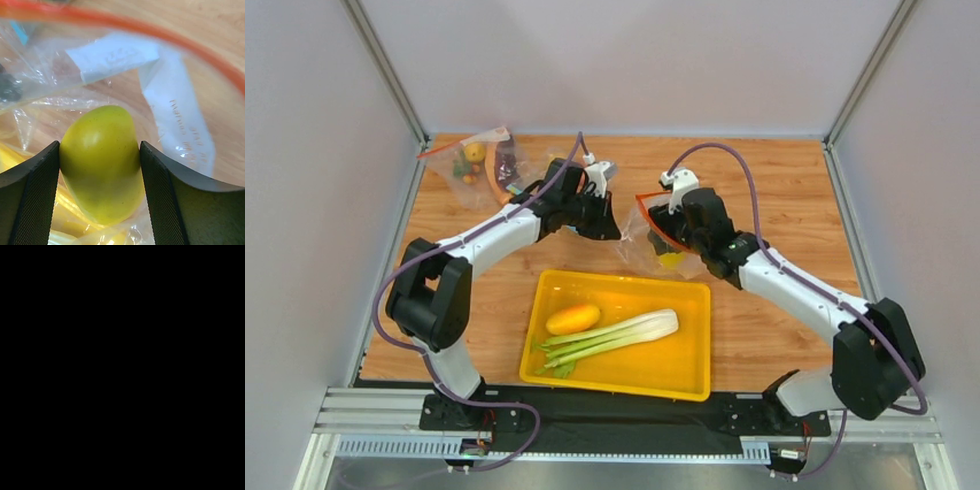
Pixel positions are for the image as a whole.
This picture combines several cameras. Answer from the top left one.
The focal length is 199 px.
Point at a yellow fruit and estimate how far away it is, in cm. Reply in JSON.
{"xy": [102, 163], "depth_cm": 12.0}
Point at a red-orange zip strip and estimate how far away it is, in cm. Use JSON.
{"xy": [206, 57], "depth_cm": 28.2}
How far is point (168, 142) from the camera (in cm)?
27.4
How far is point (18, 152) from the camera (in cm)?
28.5
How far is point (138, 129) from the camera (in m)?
0.28
